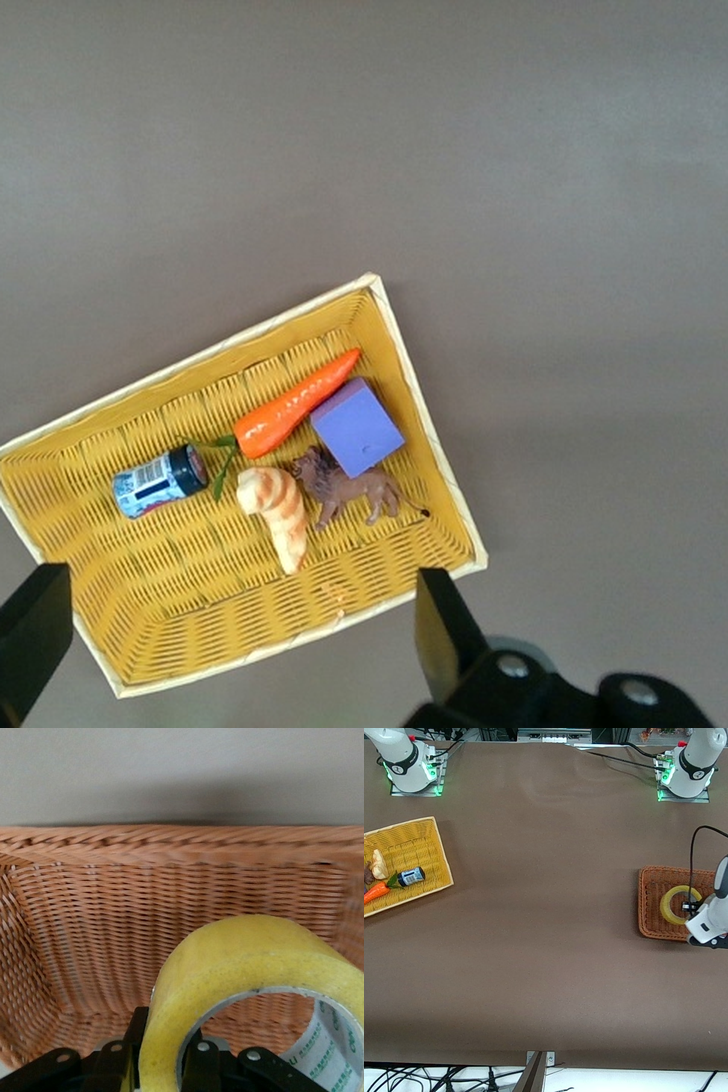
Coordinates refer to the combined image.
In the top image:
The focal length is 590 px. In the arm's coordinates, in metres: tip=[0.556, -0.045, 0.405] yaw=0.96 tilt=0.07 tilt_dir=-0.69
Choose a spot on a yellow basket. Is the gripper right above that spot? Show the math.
Yellow basket: pixel (177, 371)
Going straight down, the gripper lands at: (275, 353)
Error right in the picture ≈ -0.083 m
Error up in the picture ≈ -0.009 m
Picture right, in the arm's axes = (cos(yaw), sin(yaw)) = (cos(0.96), sin(0.96)) = (0.574, 0.819)
Picture up, in the arm's axes = (-sin(yaw), cos(yaw)) = (-0.819, 0.574)
Move = error right × picture right + error up × picture up = -0.083 × (0.574, 0.819) + (-0.009) × (-0.819, 0.574) = (-0.040, -0.073) m
New position = tip + move = (0.556, -0.045) + (-0.040, -0.073) = (0.516, -0.118) m
Distance to move = √((-0.040)² + (-0.073)²) = 0.083 m
Lined up (within 0.02 m)? 0.083 ≥ 0.02, so no
